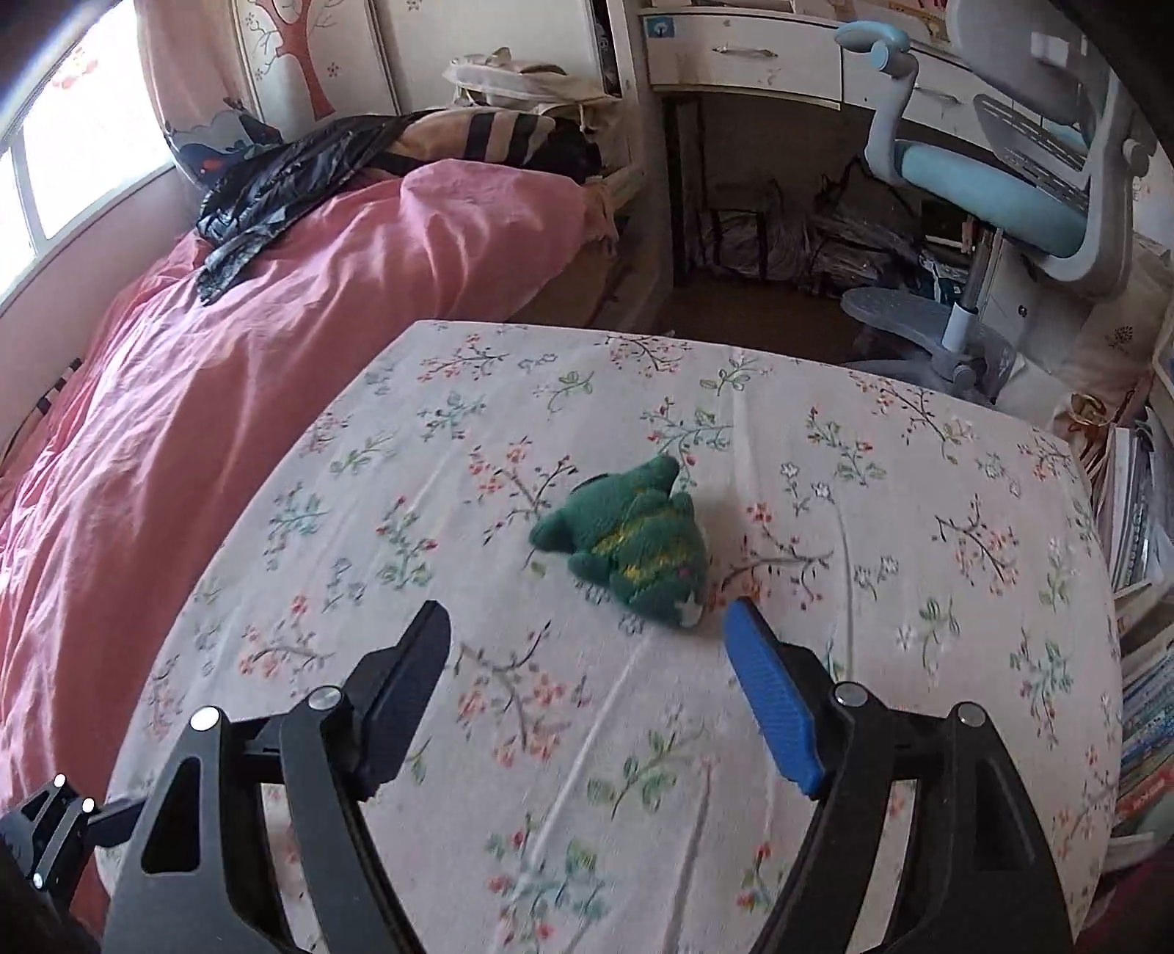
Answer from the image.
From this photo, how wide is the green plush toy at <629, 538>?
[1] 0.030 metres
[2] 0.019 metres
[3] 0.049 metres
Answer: [3]
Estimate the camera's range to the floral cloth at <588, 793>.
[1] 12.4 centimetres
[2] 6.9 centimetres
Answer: [1]
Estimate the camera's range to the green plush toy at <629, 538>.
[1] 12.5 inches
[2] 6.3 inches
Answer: [2]
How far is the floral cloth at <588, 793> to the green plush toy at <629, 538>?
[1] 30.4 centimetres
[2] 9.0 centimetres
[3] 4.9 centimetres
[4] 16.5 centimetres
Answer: [2]
